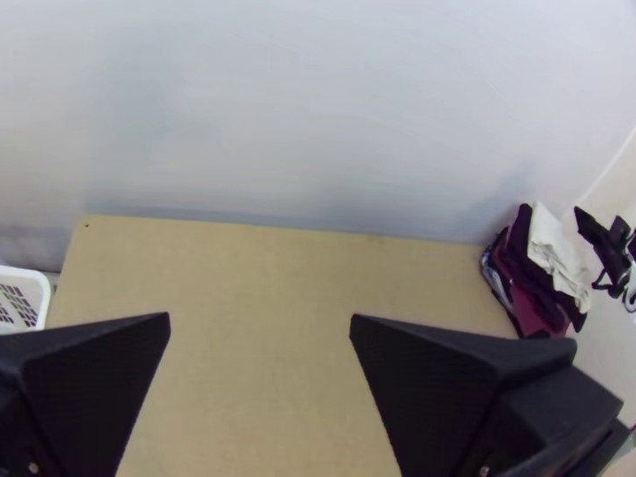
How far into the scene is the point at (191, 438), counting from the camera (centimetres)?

31.9 cm

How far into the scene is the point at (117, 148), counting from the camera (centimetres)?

41.4 cm

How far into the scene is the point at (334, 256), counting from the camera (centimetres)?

58.0 cm

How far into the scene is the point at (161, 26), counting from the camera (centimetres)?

28.0 cm

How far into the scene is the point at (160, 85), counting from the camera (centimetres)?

35.1 cm

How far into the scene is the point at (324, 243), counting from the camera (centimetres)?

59.0 cm

